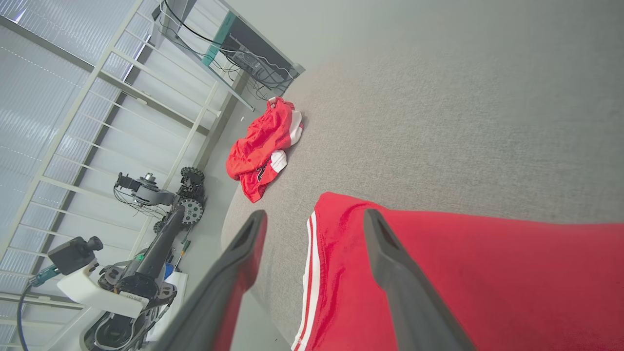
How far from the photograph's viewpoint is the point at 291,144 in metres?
0.429

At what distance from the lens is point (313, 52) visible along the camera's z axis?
36.38 inches

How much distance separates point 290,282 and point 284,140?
22.7cm

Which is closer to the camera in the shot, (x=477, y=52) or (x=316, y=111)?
(x=477, y=52)

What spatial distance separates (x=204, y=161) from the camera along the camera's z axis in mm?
2145

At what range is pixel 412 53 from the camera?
12.40 inches

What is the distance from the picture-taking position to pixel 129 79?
182.7 centimetres

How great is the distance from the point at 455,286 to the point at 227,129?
7.237ft

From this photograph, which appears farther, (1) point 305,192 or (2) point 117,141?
(2) point 117,141

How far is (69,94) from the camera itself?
1.656 meters

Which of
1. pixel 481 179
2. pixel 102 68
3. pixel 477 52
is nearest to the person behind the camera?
pixel 481 179

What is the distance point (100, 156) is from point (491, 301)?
2405 millimetres

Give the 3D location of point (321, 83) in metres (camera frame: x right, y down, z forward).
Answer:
(0.021, -0.181, 0.478)

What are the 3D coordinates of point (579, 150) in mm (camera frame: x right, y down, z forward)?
(171, -16, 145)

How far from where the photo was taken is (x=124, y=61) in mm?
1779

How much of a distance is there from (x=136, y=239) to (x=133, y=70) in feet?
4.440

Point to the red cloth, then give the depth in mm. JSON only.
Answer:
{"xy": [487, 273], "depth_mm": 127}

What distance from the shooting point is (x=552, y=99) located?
0.169 m
